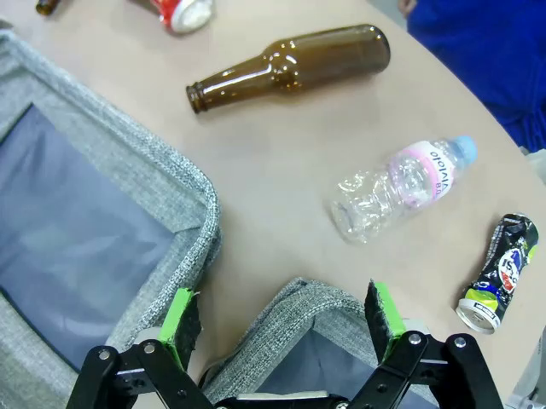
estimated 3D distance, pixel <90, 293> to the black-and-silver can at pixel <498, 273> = 0.393 meters
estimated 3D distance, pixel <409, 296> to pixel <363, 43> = 0.249 meters
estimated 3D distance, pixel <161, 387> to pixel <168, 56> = 0.297 meters
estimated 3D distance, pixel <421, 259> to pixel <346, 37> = 0.227 meters
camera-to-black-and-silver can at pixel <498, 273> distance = 0.258 meters
